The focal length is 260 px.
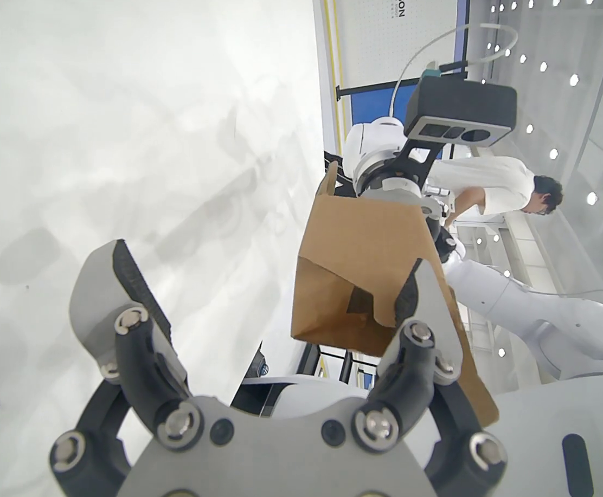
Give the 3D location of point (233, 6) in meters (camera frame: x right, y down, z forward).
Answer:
(-0.071, -0.257, 0.258)

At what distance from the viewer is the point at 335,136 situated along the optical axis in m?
2.911

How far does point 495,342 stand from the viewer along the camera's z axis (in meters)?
4.751

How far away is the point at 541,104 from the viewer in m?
4.726

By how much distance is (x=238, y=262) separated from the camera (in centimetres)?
32.8

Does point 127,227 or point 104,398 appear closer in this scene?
point 104,398

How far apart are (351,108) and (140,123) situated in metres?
3.154

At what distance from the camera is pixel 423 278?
4.52 inches

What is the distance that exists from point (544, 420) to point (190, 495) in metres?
0.453

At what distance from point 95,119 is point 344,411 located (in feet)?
0.665

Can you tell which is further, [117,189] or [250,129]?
[250,129]

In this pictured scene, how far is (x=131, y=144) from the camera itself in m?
0.173

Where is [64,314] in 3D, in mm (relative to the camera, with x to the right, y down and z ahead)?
(-143, 40, 141)

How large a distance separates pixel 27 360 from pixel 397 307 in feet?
0.643

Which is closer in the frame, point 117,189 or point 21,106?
point 21,106

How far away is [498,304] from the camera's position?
0.486 metres

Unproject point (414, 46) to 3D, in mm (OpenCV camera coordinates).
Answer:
(1008, -1798, 2302)

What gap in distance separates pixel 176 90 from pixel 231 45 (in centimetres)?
10.8

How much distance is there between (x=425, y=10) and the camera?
2109 mm

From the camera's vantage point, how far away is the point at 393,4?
2156 mm

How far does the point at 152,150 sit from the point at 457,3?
2.981m

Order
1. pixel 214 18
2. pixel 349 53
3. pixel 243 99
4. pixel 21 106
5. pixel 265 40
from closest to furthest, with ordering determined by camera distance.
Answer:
pixel 21 106, pixel 214 18, pixel 243 99, pixel 265 40, pixel 349 53

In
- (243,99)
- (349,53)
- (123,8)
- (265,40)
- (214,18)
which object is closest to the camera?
(123,8)
